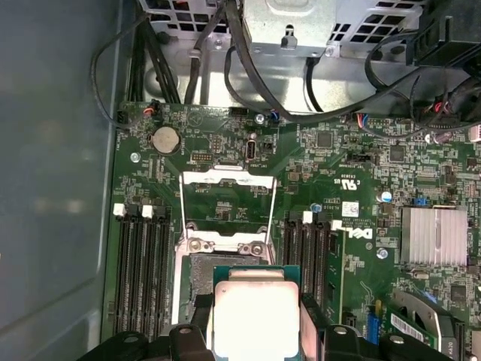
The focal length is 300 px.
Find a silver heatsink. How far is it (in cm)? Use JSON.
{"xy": [434, 232], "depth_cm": 21.9}
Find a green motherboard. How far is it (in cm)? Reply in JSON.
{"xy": [334, 225], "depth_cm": 21.0}
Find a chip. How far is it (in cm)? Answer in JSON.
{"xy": [396, 154], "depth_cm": 23.3}
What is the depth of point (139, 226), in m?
0.223
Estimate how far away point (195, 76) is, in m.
0.248
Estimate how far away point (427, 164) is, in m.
0.234
